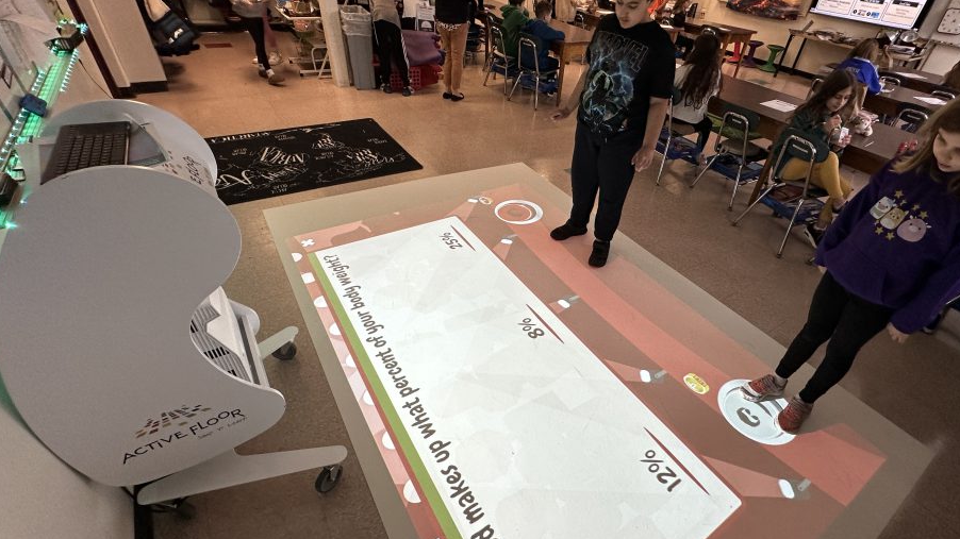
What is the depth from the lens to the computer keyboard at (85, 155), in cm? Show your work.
Edge pixels: (41, 183), (132, 125)
Real size across the line of sight ≈ 26.3 cm
Apparent size = √((132 - 41)² + (183 - 125)²) = 108 px
Focal length ≈ 460 px
Depth = focal length × real size / apparent size = 460 × 26.3 / 108 = 112.0 cm
